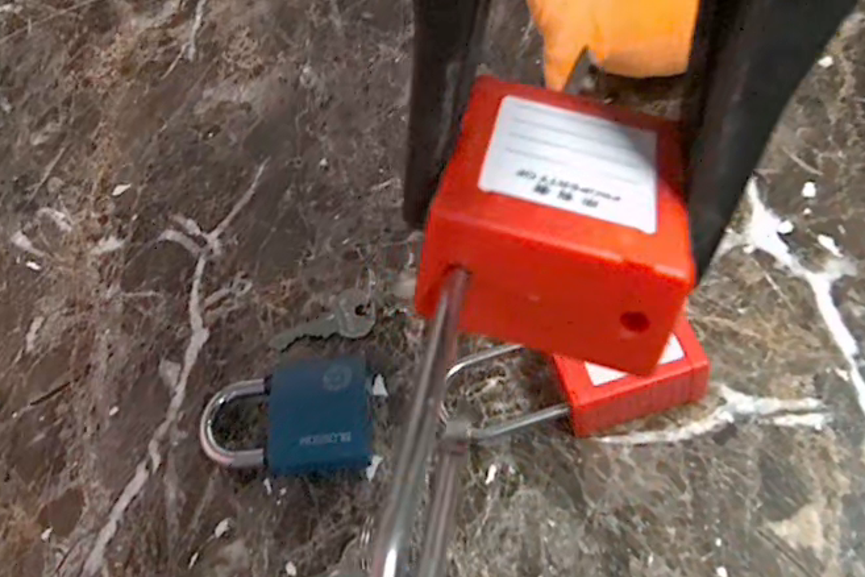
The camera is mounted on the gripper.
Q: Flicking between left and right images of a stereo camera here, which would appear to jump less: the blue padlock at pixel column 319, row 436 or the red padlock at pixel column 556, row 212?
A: the blue padlock
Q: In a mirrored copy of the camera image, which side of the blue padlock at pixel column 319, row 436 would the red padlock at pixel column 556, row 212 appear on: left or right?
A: left
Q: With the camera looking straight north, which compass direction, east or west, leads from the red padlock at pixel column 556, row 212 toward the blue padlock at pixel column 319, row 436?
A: west
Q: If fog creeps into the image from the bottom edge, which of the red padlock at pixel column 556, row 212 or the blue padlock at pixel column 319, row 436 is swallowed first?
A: the blue padlock
